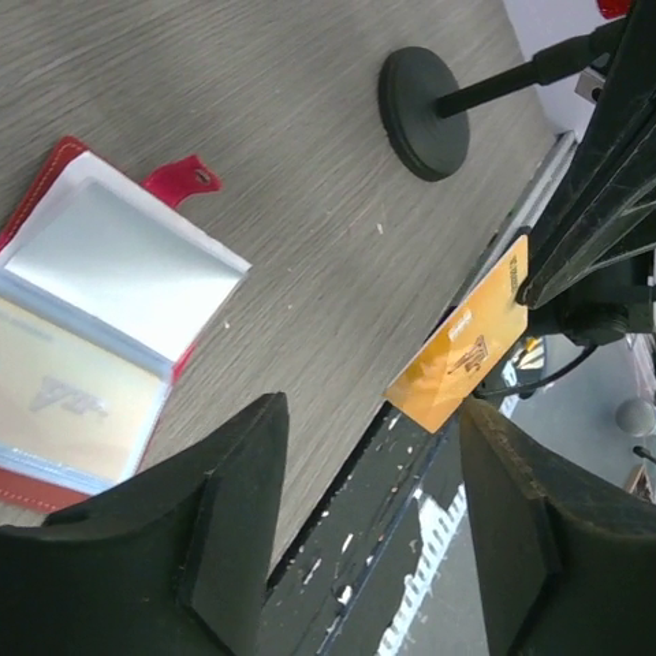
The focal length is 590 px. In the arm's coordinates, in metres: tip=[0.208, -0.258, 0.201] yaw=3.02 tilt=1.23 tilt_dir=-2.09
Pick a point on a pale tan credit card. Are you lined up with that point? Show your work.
Pale tan credit card: pixel (33, 390)
Spot straight below the gripper: (84, 417)
Gap right in the picture ≈ -0.023 m
Gap up in the picture ≈ 0.011 m
Picture right, in the arm's axes = (cos(yaw), sin(yaw)) = (cos(3.02), sin(3.02)) = (-0.993, 0.121)
Picture up, in the arm's axes = (-sin(yaw), cos(yaw)) = (-0.121, -0.993)
Move = gap right × picture right + gap up × picture up = -0.023 × (-0.993, 0.121) + 0.011 × (-0.121, -0.993) = (0.022, -0.014) m
Target = tip + move = (0.208, -0.258) + (0.022, -0.014) = (0.230, -0.272) m
Length of the move = √(0.022² + (-0.014)²) = 0.026 m
Lined up (within 0.02 m)? 0.026 ≥ 0.02, so no
